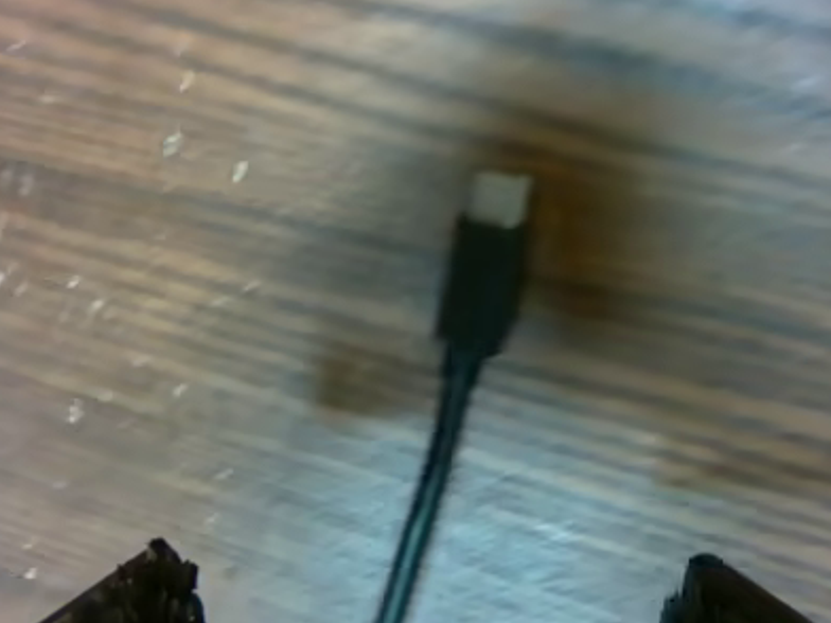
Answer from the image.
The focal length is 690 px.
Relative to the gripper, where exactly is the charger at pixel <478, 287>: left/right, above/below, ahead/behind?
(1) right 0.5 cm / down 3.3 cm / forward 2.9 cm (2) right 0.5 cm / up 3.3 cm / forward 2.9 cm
2
